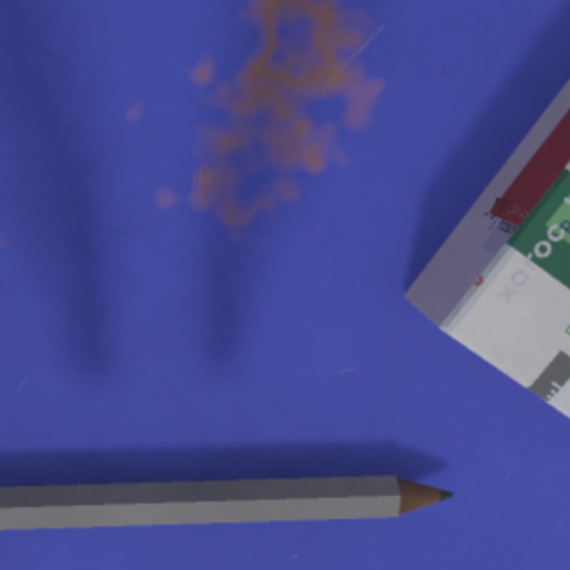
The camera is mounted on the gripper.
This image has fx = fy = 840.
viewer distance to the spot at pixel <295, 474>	17.4 cm
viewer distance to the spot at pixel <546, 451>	18.2 cm
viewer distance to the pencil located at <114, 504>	16.0 cm
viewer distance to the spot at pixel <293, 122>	15.7 cm
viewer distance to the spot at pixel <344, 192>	16.2 cm
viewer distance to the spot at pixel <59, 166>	15.2 cm
